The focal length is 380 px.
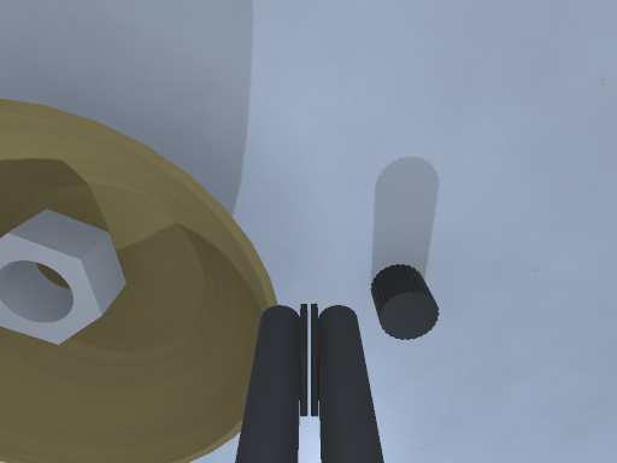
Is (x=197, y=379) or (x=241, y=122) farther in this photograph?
(x=197, y=379)

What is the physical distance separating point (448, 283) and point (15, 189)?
16.4 cm

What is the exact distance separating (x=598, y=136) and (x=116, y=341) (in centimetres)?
20.1

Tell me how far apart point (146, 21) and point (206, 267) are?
8.4 centimetres

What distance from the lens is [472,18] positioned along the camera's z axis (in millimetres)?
117

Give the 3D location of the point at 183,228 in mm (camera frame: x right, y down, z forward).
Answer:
(-46, -1, 140)

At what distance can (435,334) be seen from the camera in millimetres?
169

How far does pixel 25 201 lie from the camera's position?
135mm

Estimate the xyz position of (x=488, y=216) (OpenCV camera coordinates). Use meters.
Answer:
(0.068, -0.006, 0.145)

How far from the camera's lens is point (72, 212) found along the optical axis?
13.8 cm

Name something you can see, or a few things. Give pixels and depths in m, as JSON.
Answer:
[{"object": "nut", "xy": [72, 259], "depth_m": 0.122}, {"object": "cap", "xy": [404, 303], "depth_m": 0.138}, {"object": "bowl", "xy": [160, 321], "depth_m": 0.159}]

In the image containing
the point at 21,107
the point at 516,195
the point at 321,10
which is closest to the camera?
the point at 21,107

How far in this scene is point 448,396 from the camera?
0.608 ft

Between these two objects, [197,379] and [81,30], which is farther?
[197,379]

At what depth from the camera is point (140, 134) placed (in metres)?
0.130

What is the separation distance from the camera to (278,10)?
115 mm

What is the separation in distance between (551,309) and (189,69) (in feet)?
0.561

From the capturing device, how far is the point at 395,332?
14.3 cm
